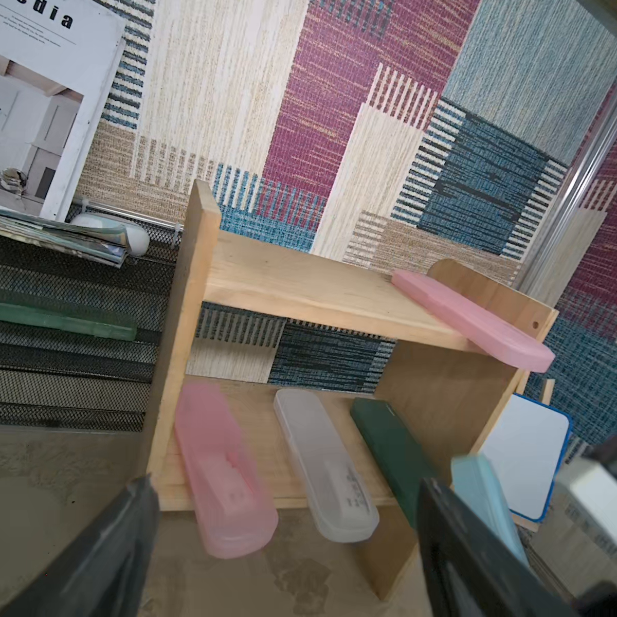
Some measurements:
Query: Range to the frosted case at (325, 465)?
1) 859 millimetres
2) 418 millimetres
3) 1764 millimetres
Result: 2
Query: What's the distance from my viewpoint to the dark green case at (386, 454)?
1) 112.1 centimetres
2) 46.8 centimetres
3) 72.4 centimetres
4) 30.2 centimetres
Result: 2
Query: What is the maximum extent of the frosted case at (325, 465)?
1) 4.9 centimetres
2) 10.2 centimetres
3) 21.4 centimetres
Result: 3
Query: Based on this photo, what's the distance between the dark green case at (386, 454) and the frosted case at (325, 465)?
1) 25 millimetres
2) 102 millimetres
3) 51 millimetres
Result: 2
